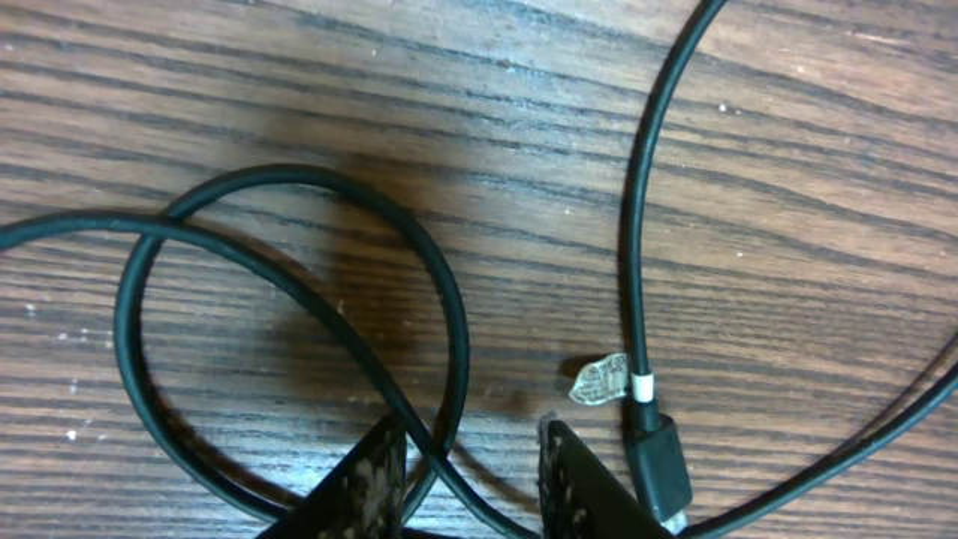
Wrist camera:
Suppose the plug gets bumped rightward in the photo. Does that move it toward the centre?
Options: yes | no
no
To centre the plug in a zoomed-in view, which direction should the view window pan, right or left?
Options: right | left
right
